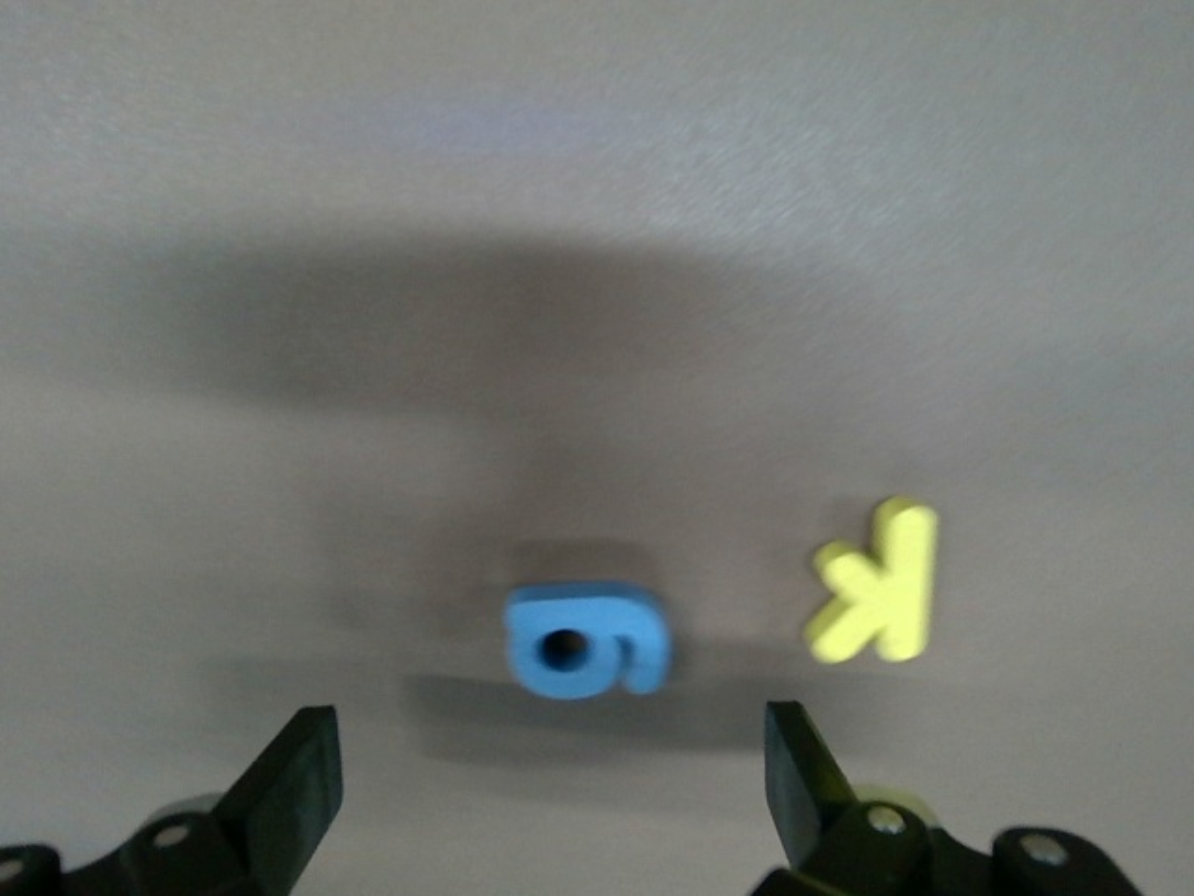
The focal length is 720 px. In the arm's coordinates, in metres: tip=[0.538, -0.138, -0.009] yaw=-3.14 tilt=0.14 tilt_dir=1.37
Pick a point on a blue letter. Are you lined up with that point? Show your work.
Blue letter: at (583, 644)
Spot straight below the gripper: (553, 713)
Error right in the image ≈ 0.007 m
Error up in the image ≈ 0.021 m
Image right, in the arm's axes = (cos(yaw), sin(yaw)) = (cos(-3.14), sin(-3.14)) = (-1.000, -0.002)
Image up, in the arm's axes = (-sin(yaw), cos(yaw)) = (0.002, -1.000)
Move = error right * image right + error up * image up = 0.007 * (-1.000, -0.002) + 0.021 * (0.002, -1.000) = (-0.007, -0.021) m
Goal = tip + move = (0.538, -0.138) + (-0.007, -0.021) = (0.531, -0.159) m
Distance to move = sqrt((-0.007)^2 + (-0.021)^2) = 0.022 m
Lined up (within 0.02 m)? 0.022 >= 0.02, so no
